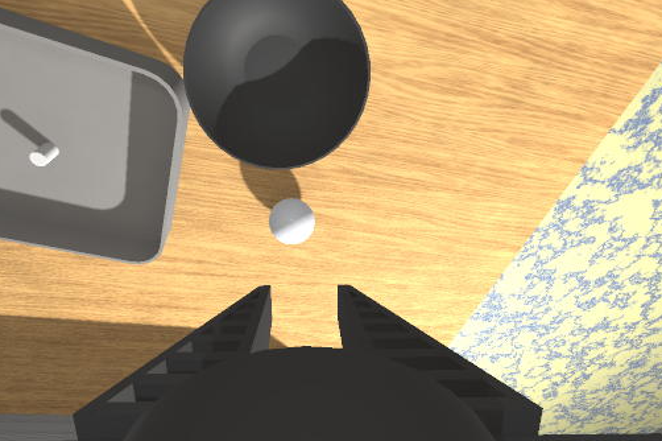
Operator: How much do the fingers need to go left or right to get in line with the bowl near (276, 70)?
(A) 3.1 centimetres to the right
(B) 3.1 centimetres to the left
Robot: B
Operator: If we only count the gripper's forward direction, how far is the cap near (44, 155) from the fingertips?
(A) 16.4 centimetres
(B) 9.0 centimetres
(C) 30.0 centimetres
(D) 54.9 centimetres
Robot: C
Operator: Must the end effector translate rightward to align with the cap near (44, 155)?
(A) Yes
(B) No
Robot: B
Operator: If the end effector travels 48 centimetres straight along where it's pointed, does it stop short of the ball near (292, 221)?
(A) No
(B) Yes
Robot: A
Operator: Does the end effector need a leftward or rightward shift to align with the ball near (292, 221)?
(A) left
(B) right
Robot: A
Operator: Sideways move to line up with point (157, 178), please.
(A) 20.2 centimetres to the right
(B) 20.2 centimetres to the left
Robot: B
